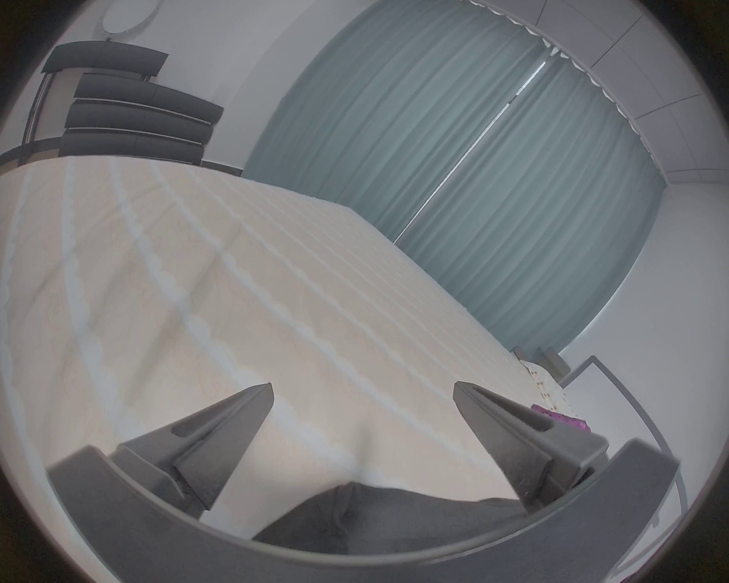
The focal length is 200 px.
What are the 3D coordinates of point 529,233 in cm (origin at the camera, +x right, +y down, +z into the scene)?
(118.7, -41.0, 111.4)

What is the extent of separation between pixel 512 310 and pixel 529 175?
3.302 feet

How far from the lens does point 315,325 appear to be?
0.205 meters

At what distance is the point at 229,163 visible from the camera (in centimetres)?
143.1

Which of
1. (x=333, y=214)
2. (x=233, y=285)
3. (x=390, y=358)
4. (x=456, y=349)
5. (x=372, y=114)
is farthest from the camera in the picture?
(x=372, y=114)

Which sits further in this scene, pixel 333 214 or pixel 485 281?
pixel 485 281

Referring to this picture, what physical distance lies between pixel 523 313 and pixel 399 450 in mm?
1666

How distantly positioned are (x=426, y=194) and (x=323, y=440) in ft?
4.765

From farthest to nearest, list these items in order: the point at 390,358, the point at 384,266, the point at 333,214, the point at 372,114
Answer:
the point at 372,114 → the point at 333,214 → the point at 384,266 → the point at 390,358

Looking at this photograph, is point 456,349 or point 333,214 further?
point 333,214

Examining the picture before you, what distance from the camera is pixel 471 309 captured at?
1.377 metres

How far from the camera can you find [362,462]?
4.72 inches

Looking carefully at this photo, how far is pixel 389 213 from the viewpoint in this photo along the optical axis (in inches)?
53.64

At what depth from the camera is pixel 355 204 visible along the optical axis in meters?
1.413

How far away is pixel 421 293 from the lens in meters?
0.612

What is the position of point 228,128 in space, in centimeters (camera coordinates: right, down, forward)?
(-112.9, -135.7, 114.9)

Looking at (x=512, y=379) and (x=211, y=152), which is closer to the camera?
(x=512, y=379)

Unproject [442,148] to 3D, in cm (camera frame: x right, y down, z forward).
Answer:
(54.6, -98.6, 112.6)

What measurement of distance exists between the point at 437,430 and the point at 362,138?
5.516 feet

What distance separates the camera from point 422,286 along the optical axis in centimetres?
70.0

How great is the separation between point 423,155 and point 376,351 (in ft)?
4.732

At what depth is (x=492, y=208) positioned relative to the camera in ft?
3.766

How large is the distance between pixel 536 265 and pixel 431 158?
1088 mm
